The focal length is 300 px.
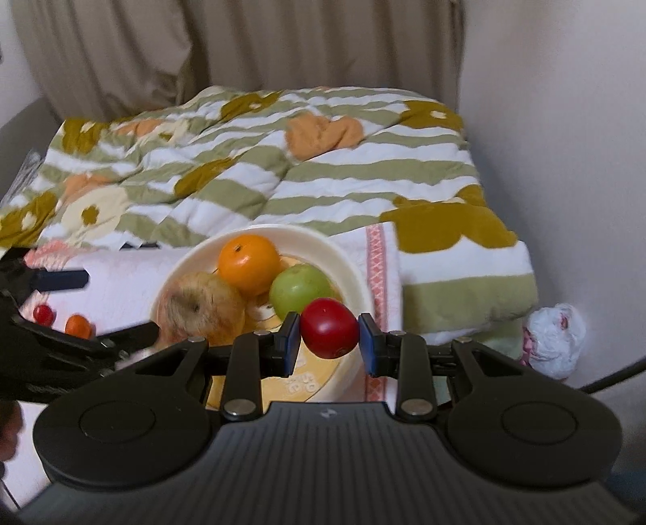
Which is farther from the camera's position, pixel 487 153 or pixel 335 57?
pixel 335 57

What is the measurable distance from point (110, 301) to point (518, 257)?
0.55m

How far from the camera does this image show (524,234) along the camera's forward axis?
0.69 m

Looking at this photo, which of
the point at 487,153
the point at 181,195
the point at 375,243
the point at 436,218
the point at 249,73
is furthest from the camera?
the point at 249,73

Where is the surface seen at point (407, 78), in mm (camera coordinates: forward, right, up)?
(1153, 358, 768)

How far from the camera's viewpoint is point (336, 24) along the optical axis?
3.168 feet

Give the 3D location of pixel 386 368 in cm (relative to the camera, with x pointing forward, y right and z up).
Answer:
(10.2, 2.1, -4.3)

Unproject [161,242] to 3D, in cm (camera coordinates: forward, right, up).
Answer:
(54.8, -33.6, 1.8)

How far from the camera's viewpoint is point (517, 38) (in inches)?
20.38

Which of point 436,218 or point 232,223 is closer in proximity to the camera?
point 436,218

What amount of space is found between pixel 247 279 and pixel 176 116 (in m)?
1.08

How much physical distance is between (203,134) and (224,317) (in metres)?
0.94

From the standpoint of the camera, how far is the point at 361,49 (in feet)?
3.46

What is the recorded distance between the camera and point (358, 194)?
62.6cm

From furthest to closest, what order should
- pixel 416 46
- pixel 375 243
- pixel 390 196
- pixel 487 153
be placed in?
1. pixel 416 46
2. pixel 487 153
3. pixel 390 196
4. pixel 375 243

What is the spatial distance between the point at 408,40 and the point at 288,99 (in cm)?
58.5

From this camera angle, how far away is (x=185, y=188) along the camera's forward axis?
70.4cm

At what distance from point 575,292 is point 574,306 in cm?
3.1

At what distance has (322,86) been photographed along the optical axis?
115.0 cm

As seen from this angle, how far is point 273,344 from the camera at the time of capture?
10.4 cm

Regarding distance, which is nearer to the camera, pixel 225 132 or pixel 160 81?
pixel 225 132

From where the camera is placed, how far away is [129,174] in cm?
82.3

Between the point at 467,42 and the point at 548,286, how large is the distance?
87.4cm
